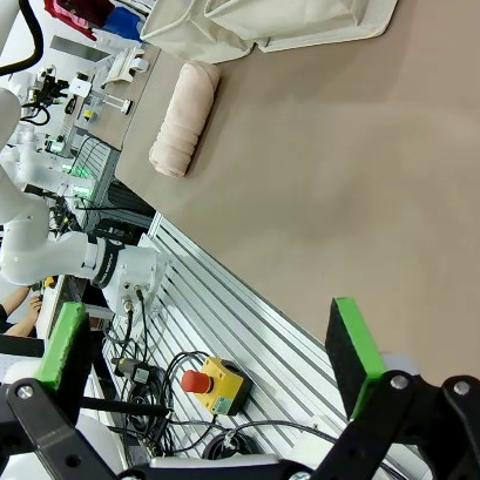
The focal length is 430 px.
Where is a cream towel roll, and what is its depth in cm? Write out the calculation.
Pixel: (186, 120)
Opposite edges: (163, 174), (205, 65)
Size in pixels = √((205 - 163)² + (174 - 65)²) = 117 px
Real size ≈ 21.2 cm
Depth = focal length × real size / size in pixels = 430 × 21.2 / 117 = 77.9 cm
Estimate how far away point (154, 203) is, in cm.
87.0
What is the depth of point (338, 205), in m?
0.43
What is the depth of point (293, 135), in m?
0.53
